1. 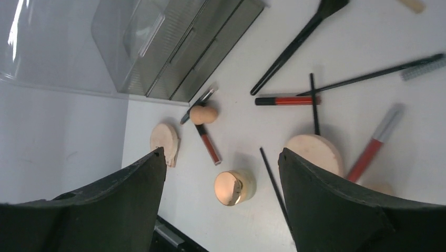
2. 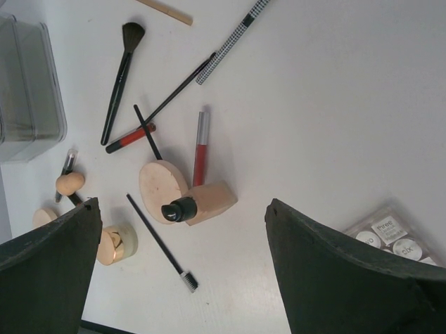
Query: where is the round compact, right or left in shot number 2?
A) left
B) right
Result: B
